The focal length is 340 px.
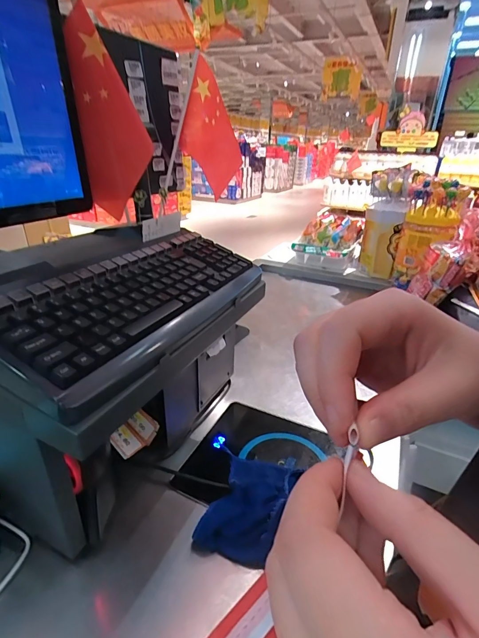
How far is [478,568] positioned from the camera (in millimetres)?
90

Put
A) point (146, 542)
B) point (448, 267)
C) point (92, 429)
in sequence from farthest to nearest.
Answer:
point (448, 267), point (146, 542), point (92, 429)

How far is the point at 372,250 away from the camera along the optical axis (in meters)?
1.155

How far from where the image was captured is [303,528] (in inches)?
3.74

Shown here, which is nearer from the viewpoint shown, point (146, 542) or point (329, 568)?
point (329, 568)

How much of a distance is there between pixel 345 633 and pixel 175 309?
13.40 inches

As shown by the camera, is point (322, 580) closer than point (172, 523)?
Yes

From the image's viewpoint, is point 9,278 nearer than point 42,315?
No

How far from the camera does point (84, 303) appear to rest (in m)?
0.348

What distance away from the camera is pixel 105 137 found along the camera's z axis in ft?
1.494

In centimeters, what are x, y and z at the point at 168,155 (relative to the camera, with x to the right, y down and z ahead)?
(-12.4, -28.4, 59.6)

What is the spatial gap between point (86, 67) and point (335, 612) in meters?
0.480

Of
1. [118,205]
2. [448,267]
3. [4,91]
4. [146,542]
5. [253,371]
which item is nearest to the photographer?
[4,91]

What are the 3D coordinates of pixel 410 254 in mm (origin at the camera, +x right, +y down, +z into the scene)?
(506, -191, 1017)

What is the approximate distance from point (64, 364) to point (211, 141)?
503 mm

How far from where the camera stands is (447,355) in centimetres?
15.4

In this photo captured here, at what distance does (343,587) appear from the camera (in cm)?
8.1

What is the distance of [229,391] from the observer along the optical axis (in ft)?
2.201

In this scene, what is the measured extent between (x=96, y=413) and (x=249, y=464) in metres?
0.284

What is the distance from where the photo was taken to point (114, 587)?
0.370 meters

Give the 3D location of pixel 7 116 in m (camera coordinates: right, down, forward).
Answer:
(-0.215, -0.188, 0.318)

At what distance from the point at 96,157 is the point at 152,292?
0.765 ft

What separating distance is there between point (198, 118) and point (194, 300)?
354 mm
